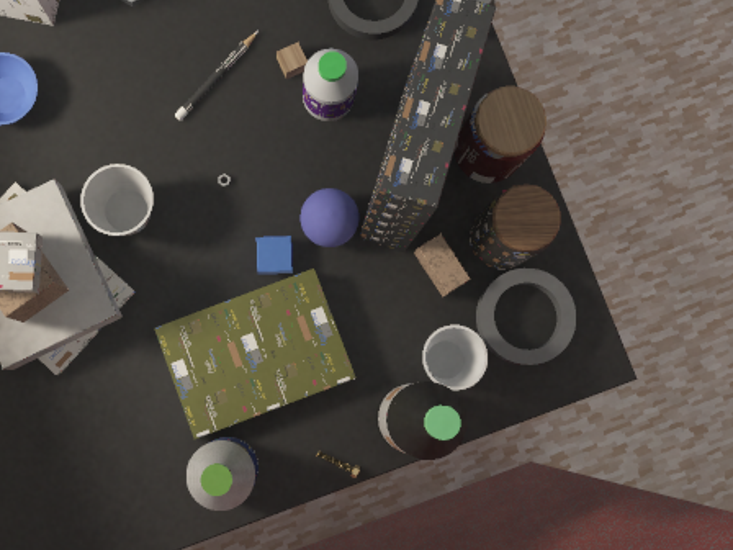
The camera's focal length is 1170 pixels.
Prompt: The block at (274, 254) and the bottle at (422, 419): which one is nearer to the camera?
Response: bottle

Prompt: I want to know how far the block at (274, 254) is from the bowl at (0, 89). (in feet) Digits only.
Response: 1.2

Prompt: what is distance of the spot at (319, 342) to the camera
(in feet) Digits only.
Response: 4.3

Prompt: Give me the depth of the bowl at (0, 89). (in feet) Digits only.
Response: 4.4

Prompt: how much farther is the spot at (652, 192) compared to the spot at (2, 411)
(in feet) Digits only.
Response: 3.4

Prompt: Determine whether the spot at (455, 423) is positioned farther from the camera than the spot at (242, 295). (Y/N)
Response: N

